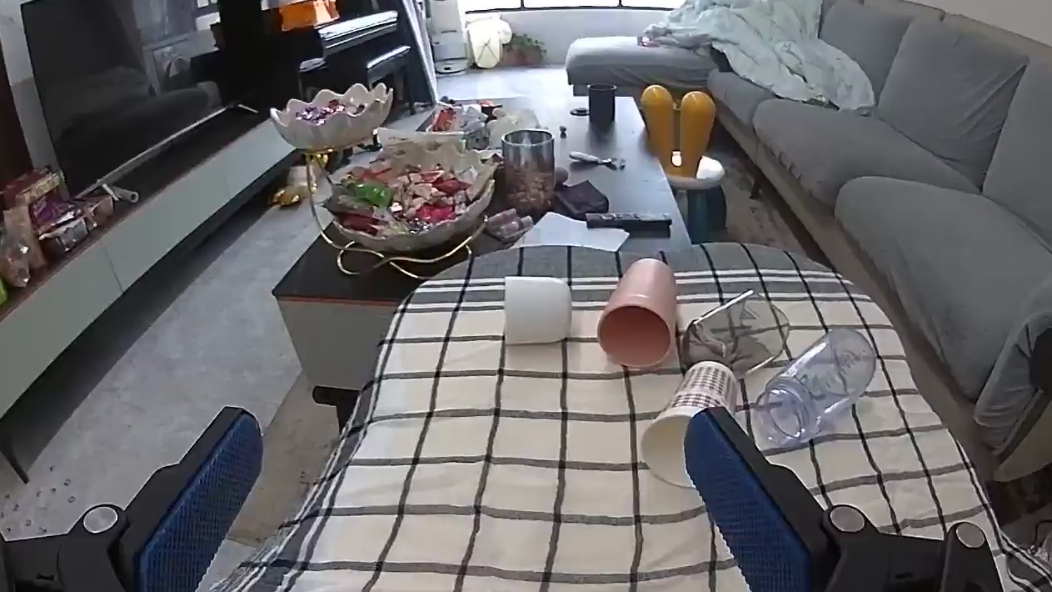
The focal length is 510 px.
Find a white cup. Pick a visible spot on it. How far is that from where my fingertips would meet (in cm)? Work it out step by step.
Where the fingertips would meet: at (472, 399), depth ≈ 13.1 cm
White cup: at (538, 309), depth ≈ 48.9 cm
Ahead = object depth − fingertip depth = 48.9 − 13.1 = 35.8 cm
Right of the fingertips ≈ 6.2 cm
Down from the fingertips ≈ 0.7 cm
Distance = √(ahead² + right² + down²) = √(35.8² + 6.2² + 0.7²) = 36.3 cm
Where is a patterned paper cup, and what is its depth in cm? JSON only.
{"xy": [670, 439], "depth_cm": 35.0}
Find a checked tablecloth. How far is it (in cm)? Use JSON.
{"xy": [480, 501], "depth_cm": 36.7}
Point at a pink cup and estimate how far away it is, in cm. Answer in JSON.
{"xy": [638, 313], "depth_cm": 45.6}
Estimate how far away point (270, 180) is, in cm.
217.0
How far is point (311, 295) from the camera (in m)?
0.81
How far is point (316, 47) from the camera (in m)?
2.21
